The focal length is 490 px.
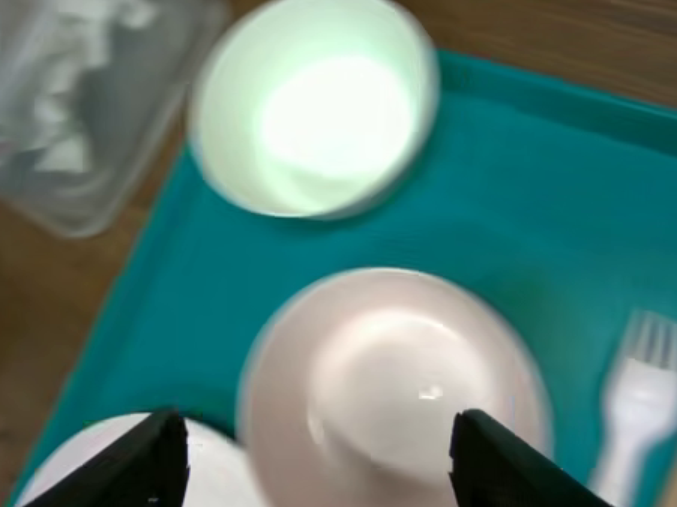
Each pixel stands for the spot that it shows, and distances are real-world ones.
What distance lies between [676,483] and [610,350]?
0.06 meters

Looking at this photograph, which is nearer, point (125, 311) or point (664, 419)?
point (664, 419)

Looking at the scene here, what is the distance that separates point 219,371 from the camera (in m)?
0.26

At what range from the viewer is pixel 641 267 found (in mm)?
223

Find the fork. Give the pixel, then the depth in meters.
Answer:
[638, 384], 0.210 meters

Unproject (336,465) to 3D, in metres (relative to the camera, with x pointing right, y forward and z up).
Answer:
(-0.001, 0.233, -0.102)

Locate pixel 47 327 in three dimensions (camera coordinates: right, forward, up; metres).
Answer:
(-0.186, 0.302, -0.048)

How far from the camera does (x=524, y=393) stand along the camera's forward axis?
0.699 ft

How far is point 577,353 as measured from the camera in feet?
0.73

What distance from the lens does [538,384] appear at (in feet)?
0.73

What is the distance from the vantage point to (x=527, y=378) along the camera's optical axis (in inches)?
8.37

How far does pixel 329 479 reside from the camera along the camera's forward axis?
9.04 inches

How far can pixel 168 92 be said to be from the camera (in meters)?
0.31

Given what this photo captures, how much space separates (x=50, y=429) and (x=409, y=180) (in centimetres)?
24.7

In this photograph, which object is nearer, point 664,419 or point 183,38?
point 664,419

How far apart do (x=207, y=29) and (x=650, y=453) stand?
1.083ft

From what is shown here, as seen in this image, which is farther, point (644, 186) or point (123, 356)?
point (123, 356)

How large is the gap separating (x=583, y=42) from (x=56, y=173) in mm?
313
